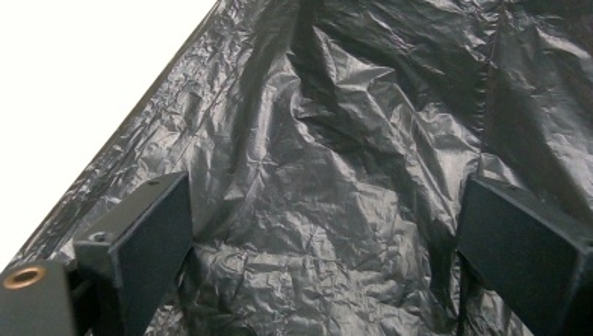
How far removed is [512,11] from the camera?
0.149 m

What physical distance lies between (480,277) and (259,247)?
62 mm

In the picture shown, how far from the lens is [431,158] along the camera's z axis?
11.4 centimetres

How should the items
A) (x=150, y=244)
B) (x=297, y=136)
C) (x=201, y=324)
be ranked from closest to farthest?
(x=150, y=244) < (x=201, y=324) < (x=297, y=136)

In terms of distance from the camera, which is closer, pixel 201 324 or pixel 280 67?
pixel 201 324

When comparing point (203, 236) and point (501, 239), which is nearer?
point (501, 239)

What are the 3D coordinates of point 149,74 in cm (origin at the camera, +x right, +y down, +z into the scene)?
(-6.0, -3.8, 13.2)

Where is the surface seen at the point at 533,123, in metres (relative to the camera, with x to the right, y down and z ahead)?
(0.085, -0.016, 0.119)

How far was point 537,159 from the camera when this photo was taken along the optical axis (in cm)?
11.4

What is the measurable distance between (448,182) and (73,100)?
14.1 cm

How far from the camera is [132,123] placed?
4.77 inches

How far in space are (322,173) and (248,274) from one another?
0.041 meters

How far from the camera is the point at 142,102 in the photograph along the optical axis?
12.6 cm

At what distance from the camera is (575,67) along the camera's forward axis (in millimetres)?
133

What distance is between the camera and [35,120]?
12.1 centimetres

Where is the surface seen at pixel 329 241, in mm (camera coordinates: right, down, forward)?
(10, 23, 105)

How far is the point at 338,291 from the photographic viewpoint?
9.7cm

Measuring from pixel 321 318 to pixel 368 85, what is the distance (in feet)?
0.280

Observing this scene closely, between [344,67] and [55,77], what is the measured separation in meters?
0.118

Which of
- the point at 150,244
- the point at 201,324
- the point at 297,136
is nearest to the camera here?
the point at 150,244

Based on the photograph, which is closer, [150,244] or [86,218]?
[150,244]

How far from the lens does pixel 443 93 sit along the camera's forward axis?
0.127m

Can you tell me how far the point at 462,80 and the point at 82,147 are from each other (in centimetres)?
14.5
